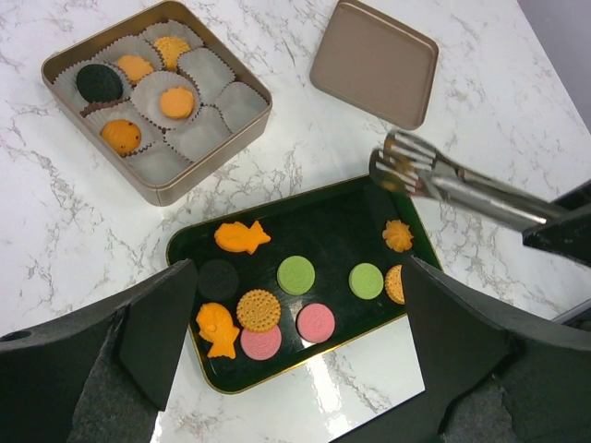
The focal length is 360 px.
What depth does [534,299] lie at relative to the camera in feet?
1.71

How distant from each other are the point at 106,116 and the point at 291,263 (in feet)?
0.89

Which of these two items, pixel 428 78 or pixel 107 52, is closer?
pixel 107 52

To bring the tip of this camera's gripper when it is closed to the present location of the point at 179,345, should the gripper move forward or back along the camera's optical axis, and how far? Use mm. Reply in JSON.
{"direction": "back", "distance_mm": 20}

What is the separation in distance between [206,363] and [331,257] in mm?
185

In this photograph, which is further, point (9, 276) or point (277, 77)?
point (277, 77)

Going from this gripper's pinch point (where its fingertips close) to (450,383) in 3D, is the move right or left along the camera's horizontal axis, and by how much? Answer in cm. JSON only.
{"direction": "right", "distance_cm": 4.3}

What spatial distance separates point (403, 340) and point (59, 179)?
1.452 feet

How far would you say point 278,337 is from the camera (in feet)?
1.31

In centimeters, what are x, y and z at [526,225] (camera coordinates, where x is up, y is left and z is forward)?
(-0.3, -18.6, 29.5)

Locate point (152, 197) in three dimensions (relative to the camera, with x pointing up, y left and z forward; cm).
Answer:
(2.7, 16.1, 39.1)

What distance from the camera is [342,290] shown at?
44.0cm

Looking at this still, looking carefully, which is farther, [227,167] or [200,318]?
[227,167]

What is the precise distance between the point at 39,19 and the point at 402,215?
1.705 ft

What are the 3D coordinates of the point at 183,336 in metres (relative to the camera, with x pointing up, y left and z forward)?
(-0.042, 0.044, 0.134)

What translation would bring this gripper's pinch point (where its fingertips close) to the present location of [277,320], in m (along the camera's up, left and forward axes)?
(-0.088, 0.024, 0.244)

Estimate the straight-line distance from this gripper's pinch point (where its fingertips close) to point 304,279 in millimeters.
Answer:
279

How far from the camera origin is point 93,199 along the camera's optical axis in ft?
1.31

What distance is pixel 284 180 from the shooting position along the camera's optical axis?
0.47m

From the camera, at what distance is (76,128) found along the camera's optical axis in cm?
41.4

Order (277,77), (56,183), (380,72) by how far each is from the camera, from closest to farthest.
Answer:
(56,183), (277,77), (380,72)

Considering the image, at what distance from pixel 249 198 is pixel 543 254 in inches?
17.85

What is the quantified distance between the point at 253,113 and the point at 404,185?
0.773 ft

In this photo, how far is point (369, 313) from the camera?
0.44m

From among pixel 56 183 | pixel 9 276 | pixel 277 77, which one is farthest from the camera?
pixel 277 77

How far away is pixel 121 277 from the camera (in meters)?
0.38

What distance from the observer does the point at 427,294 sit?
118 mm
